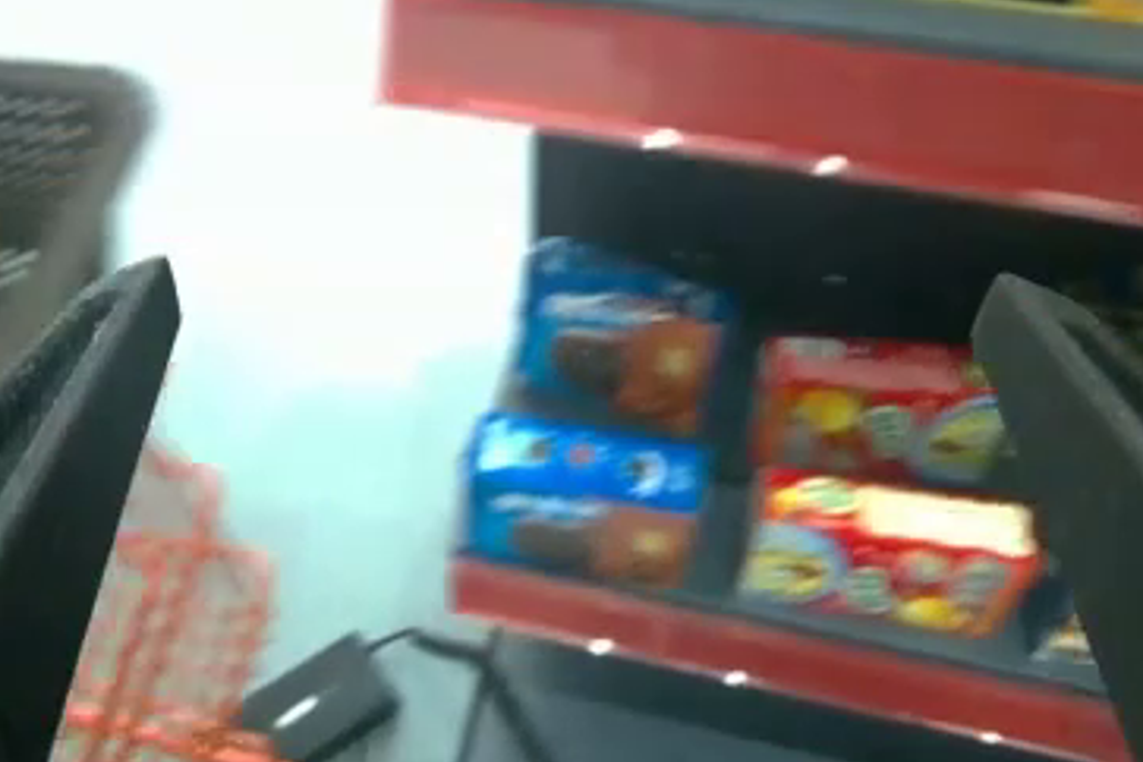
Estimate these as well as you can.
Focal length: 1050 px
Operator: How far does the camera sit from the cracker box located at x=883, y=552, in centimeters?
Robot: ~57.5 cm
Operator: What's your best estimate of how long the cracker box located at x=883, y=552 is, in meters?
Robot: ~0.151 m
